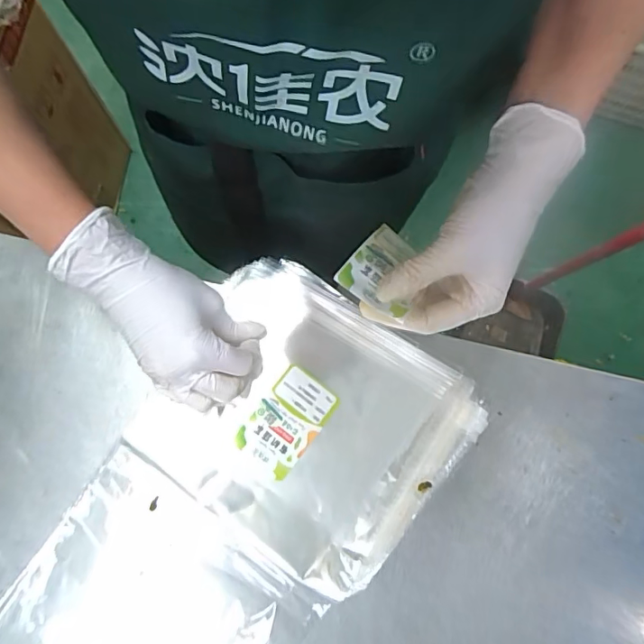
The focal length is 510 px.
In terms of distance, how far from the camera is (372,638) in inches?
15.12

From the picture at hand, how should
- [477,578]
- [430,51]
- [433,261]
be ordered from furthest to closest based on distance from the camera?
[477,578] → [433,261] → [430,51]

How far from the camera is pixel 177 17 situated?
0.784 ft

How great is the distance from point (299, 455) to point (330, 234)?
8.30 inches

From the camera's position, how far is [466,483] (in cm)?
39.8

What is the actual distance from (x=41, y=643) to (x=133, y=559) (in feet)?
0.285

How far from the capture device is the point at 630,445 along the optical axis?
0.405m

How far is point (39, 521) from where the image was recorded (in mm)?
385

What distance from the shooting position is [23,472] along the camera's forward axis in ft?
1.296

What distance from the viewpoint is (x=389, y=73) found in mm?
268

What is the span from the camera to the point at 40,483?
15.42 inches

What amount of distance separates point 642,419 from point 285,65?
37.6 centimetres

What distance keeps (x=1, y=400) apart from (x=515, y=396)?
1.344ft

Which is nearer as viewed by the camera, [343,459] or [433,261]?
[433,261]

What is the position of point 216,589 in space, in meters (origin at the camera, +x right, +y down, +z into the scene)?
(-0.080, 0.202, 0.384)

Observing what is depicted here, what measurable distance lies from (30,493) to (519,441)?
383mm

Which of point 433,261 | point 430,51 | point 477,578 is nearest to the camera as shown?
point 430,51

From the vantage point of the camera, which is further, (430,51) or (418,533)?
(418,533)

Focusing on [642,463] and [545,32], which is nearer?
[545,32]

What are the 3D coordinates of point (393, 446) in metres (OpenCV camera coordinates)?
(0.055, 0.095, 0.388)

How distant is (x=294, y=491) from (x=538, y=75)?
12.85 inches

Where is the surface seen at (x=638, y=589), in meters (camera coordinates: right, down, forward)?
(0.242, 0.205, 0.390)

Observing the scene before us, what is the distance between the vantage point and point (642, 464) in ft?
1.323
